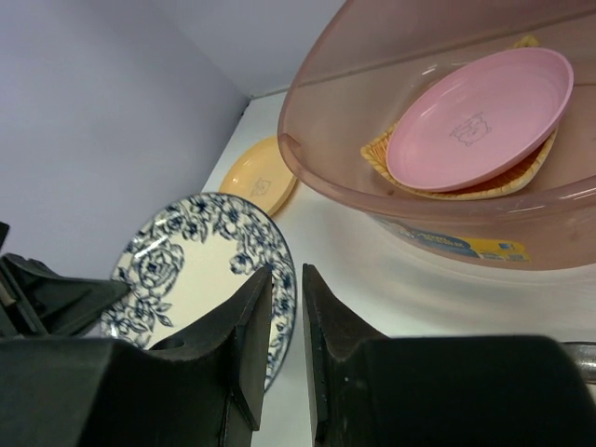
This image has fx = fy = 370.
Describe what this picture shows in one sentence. A black gripper is at a white plate with a dark floral pattern on a white surface, near a small yellow-orange plate and a translucent brownish-pink tub holding a pink plate on top of a yellow-orange item.
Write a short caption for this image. Robot gripper at a floral plate
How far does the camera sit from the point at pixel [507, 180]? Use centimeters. 33.8 cm
